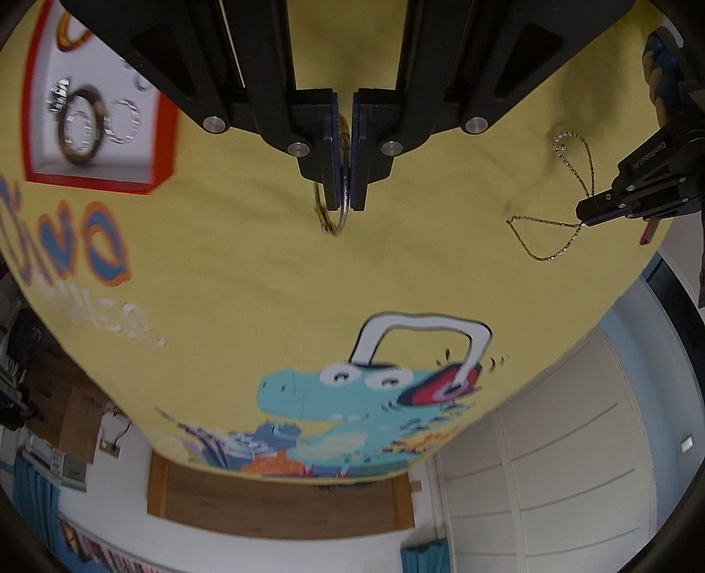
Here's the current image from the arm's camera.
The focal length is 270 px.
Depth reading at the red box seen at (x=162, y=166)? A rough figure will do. 16 cm
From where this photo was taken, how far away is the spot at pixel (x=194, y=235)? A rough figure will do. 22 cm
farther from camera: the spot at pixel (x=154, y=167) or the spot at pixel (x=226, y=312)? the spot at pixel (x=226, y=312)
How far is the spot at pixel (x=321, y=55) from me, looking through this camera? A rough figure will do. 14 cm
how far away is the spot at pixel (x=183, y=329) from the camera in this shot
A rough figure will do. 32 cm
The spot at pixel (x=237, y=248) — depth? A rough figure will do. 23 cm
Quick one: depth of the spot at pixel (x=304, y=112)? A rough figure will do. 7 cm
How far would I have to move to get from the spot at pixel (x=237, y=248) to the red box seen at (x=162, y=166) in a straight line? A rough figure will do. 10 cm
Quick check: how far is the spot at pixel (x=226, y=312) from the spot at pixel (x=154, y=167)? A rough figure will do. 19 cm
